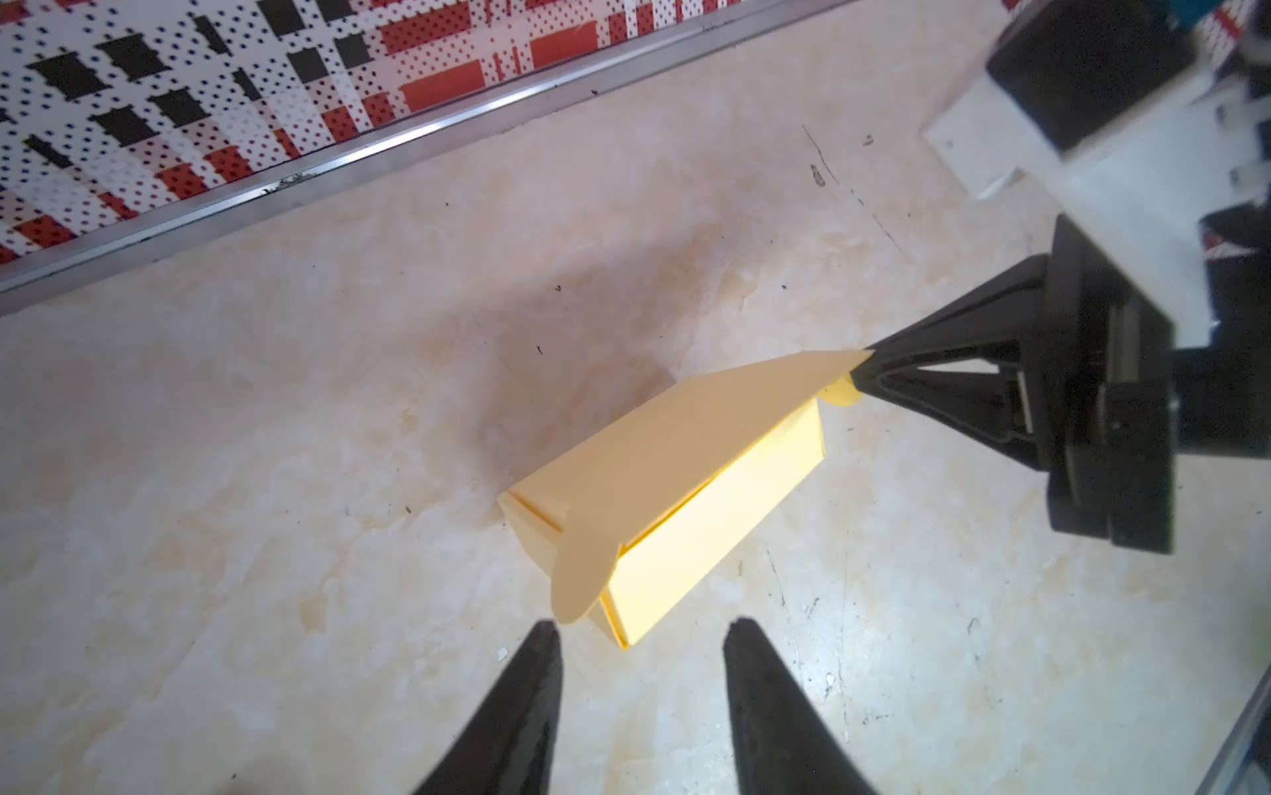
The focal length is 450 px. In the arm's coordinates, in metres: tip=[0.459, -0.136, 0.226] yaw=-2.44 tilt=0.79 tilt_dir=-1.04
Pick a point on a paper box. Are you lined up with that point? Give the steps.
Paper box: pixel (629, 517)
Spot straight below the gripper: (604, 604)
Gap right in the picture ≈ 0.003 m
Gap up in the picture ≈ 0.029 m
Picture right, in the arm's axes = (cos(yaw), sin(yaw)) = (cos(-2.44), sin(-2.44)) = (-0.764, -0.645)
Picture up, in the arm's axes = (-sin(yaw), cos(yaw)) = (0.645, -0.764)
Move = gap right * picture right + gap up * picture up = 0.003 * (-0.764, -0.645) + 0.029 * (0.645, -0.764) = (0.016, -0.024) m
New position = tip + move = (0.459, -0.136) + (0.016, -0.024) = (0.475, -0.160) m
Distance to move = sqrt(0.016^2 + (-0.024)^2) = 0.029 m
Lined up (within 0.02 m)? 0.029 >= 0.02, so no
